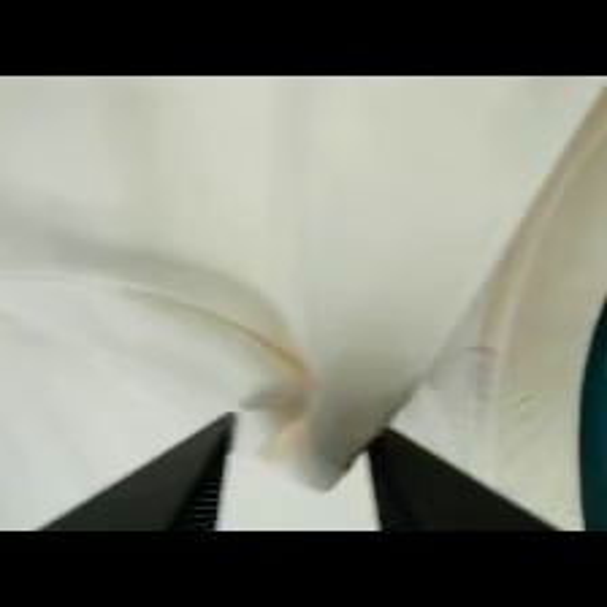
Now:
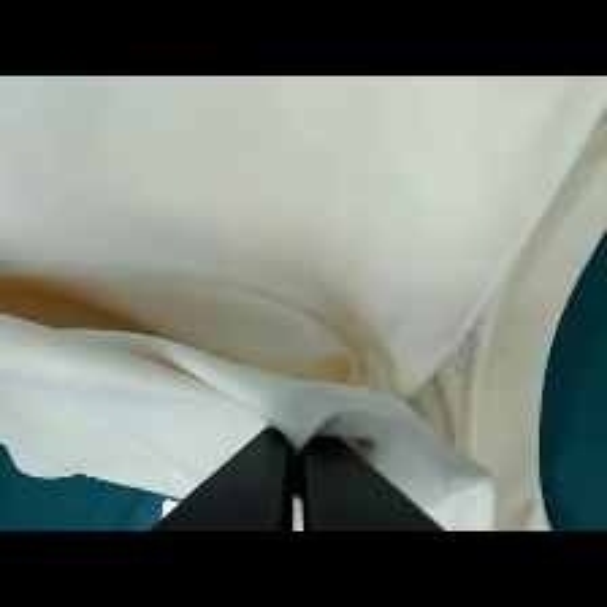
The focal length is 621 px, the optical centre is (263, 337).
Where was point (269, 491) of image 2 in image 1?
on the gripper
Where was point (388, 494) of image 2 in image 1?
on the gripper
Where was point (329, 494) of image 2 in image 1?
on the gripper
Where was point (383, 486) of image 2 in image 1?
on the gripper
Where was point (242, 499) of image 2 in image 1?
on the gripper
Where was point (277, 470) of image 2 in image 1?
on the gripper
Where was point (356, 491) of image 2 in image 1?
on the gripper
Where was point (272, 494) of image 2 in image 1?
on the gripper
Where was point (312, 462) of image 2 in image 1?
on the gripper
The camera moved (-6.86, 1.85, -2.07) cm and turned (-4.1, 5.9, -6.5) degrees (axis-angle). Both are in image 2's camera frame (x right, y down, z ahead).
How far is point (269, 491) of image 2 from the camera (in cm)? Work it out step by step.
Match in image 1: it moves with the camera, so can't triangulate
Depth ~ 11.7 cm
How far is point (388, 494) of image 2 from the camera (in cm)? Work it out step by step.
Match in image 1: it moves with the camera, so can't triangulate
Depth ~ 11.8 cm
